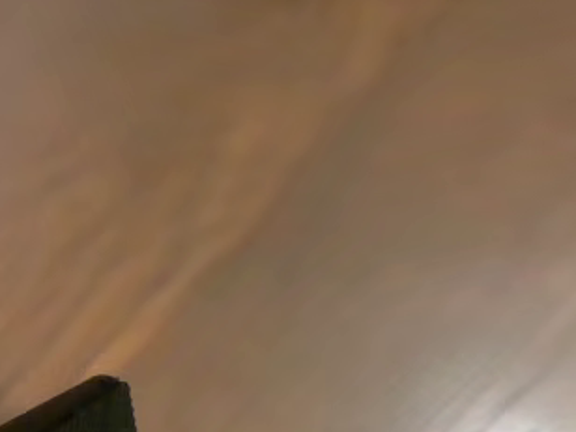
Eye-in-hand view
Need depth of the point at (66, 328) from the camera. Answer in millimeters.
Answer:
377 millimeters
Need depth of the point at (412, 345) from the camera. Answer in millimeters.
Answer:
308 millimeters
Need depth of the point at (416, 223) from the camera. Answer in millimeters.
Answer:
301 millimeters
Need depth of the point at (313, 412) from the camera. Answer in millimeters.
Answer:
329 millimeters
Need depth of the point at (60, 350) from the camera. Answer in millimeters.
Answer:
379 millimeters
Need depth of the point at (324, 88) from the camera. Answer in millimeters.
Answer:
312 millimeters
